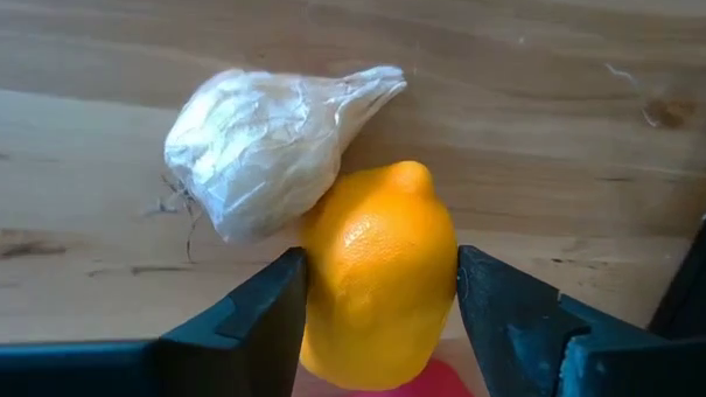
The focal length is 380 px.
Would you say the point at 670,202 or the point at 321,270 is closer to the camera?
the point at 321,270

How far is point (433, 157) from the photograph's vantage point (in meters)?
0.131

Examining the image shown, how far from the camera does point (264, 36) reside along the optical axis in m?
0.108

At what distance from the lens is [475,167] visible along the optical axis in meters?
0.136

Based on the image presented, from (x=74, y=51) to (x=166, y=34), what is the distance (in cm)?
2.5

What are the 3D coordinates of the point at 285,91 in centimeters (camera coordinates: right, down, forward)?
(-1.6, -2.6, 9.1)

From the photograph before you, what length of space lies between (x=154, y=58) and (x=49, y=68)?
0.028 m

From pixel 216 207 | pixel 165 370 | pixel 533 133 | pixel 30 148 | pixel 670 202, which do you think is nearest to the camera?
pixel 165 370

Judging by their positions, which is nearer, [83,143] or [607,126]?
[83,143]

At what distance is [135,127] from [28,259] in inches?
2.38

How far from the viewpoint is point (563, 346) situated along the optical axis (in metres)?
0.061

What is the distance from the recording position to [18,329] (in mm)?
134

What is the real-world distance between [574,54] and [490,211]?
2.37 inches

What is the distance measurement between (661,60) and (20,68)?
19.9 centimetres

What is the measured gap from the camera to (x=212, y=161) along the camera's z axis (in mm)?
84

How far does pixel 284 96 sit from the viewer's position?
3.52 inches

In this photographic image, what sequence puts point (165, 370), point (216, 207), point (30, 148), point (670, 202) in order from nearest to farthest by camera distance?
point (165, 370), point (216, 207), point (30, 148), point (670, 202)

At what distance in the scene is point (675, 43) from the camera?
5.03 inches

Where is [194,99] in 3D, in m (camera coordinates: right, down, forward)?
(-0.039, -0.024, 0.092)

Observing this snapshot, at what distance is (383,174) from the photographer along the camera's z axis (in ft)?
0.336

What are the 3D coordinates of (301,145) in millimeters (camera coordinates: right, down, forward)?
(-12, -12, 87)

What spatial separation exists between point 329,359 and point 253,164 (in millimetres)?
57

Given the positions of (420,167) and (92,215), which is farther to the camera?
(92,215)
